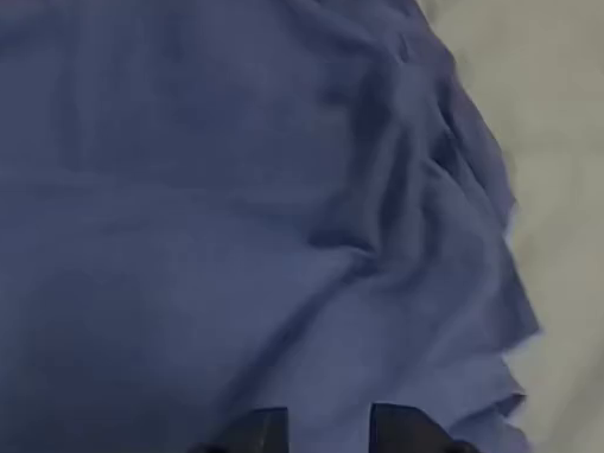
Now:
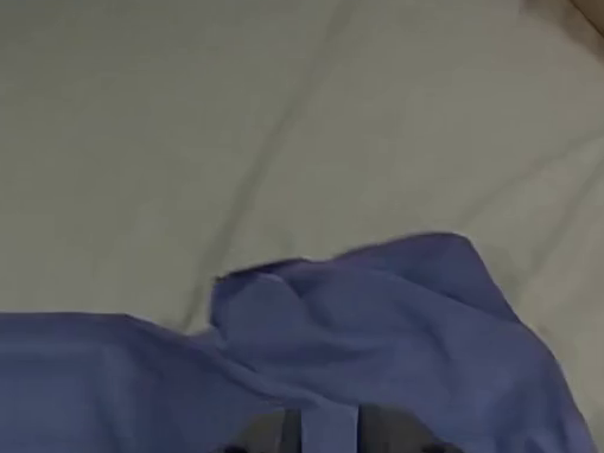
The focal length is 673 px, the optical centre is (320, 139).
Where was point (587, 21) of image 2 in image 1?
out of view
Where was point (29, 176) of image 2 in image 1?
out of view
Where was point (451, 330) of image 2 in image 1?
[334, 63]
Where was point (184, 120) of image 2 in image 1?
out of view
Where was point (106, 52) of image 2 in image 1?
out of view
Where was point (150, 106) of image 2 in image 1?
out of view
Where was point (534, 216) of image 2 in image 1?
out of view
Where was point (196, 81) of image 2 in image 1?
out of view
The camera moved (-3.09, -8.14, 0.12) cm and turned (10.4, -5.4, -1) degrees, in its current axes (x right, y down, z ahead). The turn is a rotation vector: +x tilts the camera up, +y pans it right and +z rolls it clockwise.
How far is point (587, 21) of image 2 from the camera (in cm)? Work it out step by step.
In image 1: out of view, so can't triangulate
Depth by eye ≈ 82.3 cm
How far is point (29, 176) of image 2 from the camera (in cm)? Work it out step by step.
In image 1: out of view, so can't triangulate
Depth by eye ≈ 54.9 cm
